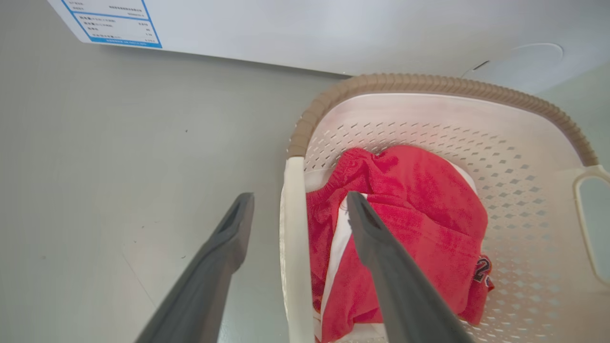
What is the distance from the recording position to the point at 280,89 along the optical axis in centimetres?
30.9

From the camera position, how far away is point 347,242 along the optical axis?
0.707ft

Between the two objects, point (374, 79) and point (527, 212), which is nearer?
point (374, 79)

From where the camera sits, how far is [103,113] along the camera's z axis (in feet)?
0.871

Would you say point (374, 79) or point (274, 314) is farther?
point (274, 314)

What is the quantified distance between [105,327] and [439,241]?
0.335 m

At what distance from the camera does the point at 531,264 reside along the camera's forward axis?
0.752 feet

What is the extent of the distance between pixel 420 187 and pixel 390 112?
0.088 metres

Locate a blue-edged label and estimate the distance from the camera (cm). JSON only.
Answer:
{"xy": [114, 24], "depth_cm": 19.7}

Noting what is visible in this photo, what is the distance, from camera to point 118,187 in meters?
0.251

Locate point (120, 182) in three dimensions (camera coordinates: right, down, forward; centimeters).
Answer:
(-20.3, 1.8, 25.2)

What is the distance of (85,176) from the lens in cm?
24.8

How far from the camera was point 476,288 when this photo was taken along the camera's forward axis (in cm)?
23.3

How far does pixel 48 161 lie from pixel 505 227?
51.7 centimetres

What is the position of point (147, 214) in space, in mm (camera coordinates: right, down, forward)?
(-171, 53, 251)

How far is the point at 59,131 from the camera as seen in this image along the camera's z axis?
0.255m
